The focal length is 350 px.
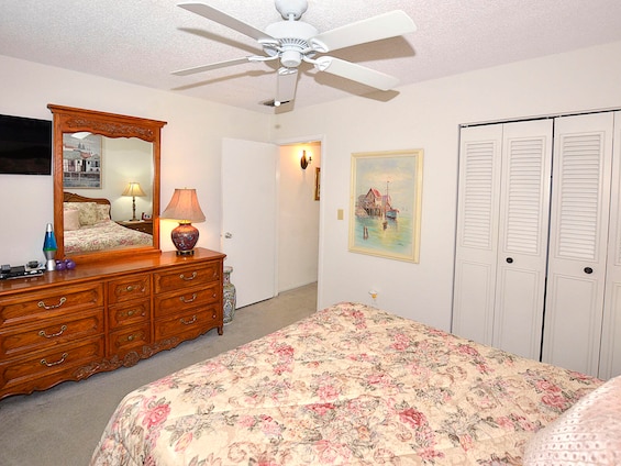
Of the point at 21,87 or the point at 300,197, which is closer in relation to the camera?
the point at 21,87

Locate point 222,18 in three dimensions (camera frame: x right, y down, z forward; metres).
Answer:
(-0.34, -0.83, 1.34)

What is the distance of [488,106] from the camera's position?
2.89 meters

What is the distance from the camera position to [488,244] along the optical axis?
2972 mm

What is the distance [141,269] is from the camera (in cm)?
284

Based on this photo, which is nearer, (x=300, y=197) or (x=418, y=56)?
(x=418, y=56)

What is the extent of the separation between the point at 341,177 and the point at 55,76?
274cm

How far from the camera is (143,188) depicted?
3.39 m

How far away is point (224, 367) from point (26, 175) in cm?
241

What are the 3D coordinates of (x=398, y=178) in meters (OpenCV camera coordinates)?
(0.84, -0.52, 3.43)

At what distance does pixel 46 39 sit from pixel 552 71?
138 inches

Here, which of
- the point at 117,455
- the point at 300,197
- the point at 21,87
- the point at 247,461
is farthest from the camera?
the point at 300,197

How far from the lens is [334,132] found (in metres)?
3.90

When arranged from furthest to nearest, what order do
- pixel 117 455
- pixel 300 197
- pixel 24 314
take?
pixel 300 197, pixel 24 314, pixel 117 455

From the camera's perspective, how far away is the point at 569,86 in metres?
2.54

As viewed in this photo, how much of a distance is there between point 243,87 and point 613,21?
8.93 ft

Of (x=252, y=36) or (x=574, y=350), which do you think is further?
(x=574, y=350)

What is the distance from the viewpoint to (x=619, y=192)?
242 centimetres

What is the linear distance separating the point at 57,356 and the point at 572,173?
386 cm

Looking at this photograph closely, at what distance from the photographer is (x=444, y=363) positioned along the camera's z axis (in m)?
1.73

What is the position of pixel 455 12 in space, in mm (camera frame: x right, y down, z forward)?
(786, -1198, 1946)

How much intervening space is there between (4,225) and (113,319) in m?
1.11

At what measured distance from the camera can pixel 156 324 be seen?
2978 mm
